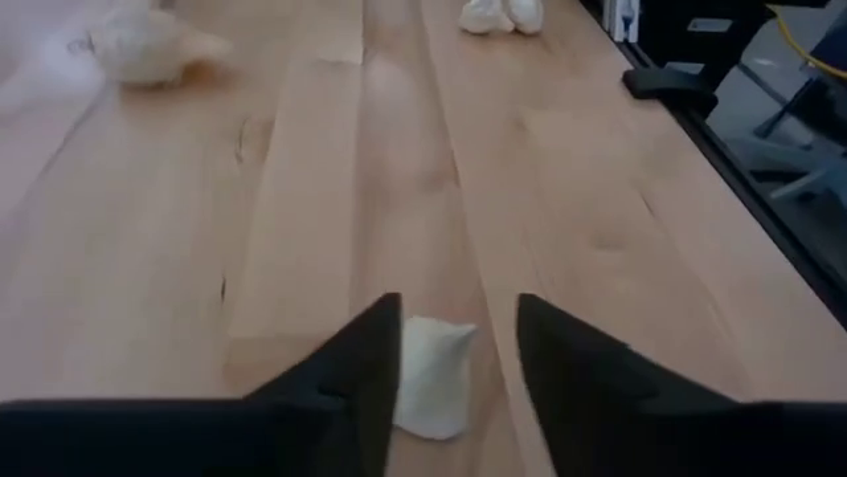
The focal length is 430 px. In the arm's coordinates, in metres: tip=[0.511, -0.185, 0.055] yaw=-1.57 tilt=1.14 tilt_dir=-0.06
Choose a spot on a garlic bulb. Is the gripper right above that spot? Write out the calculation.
Garlic bulb: at (434, 382)
Where the gripper would land: (442, 393)
Error right in the image ≈ -0.003 m
Error up in the image ≈ 0.004 m
Image right, in the arm's axes = (cos(yaw), sin(yaw)) = (cos(-1.57), sin(-1.57)) = (0.001, -1.000)
Image up, in the arm's axes = (-sin(yaw), cos(yaw)) = (1.000, 0.001)
Move = error right × image right + error up × image up = -0.003 × (0.001, -1.000) + 0.004 × (1.000, 0.001) = (0.004, 0.003) m
Goal = tip + move = (0.511, -0.185) + (0.004, 0.003) = (0.515, -0.182) m
Length of the move = √(0.004² + 0.003²) = 0.005 m
Lined up (within 0.02 m)? 0.005 < 0.02, so yes
